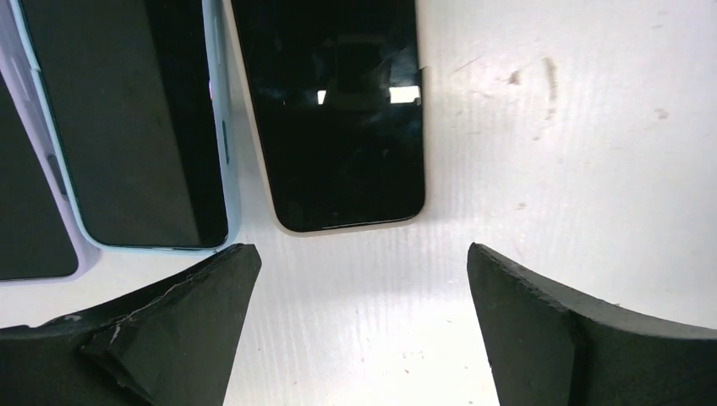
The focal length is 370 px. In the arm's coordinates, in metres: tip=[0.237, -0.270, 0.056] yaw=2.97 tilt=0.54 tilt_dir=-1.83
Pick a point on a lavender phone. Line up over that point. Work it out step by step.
Lavender phone: at (46, 251)
Going straight down, the gripper lands at: (358, 229)
Error right in the image ≈ -0.145 m
Error up in the image ≈ -0.008 m
Image right, in the arm's axes = (cos(yaw), sin(yaw)) = (cos(2.97), sin(2.97)) = (-0.985, 0.171)
Image up, in the arm's axes = (-sin(yaw), cos(yaw)) = (-0.171, -0.985)
Move = error right · image right + error up · image up = -0.145 · (-0.985, 0.171) + (-0.008) · (-0.171, -0.985) = (0.144, -0.017) m
Target = tip + move = (0.237, -0.270) + (0.144, -0.017) = (0.381, -0.287) m
Distance to move = √(0.144² + (-0.017)²) = 0.145 m
Lined up before the move (within 0.02 m)? 0.145 ≥ 0.02, so no
